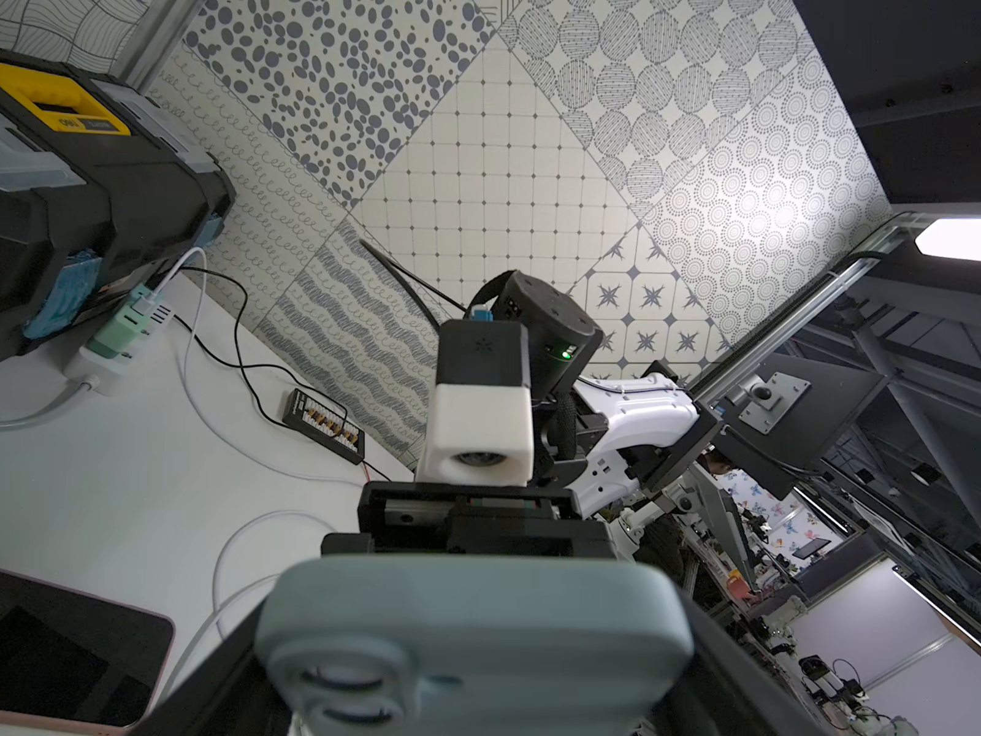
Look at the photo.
How much should the claw move across and up or down to aim at the phone at (16, 650)? Answer in a sentence. To line the gripper up with the phone at (16, 650), it should move 293 millimeters to the left and 188 millimeters down.
how far do I still have to push forward to be even with the phone at (16, 650)
Answer in a sentence. The phone at (16, 650) lies ahead of the gripper tips, along the gripper axis, by 94 millimeters.
